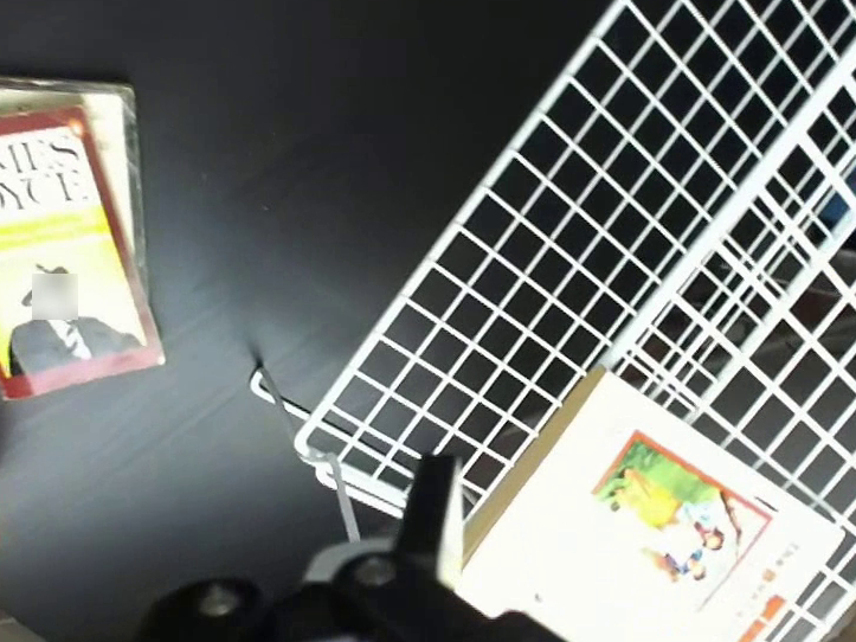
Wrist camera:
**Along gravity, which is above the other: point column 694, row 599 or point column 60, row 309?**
Point column 694, row 599

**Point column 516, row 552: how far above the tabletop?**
38.5 centimeters

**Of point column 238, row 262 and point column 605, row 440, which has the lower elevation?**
Point column 238, row 262

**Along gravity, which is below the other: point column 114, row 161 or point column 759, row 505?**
Point column 114, row 161

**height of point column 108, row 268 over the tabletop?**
2.9 centimeters

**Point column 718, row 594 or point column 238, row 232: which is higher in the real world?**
Point column 718, row 594

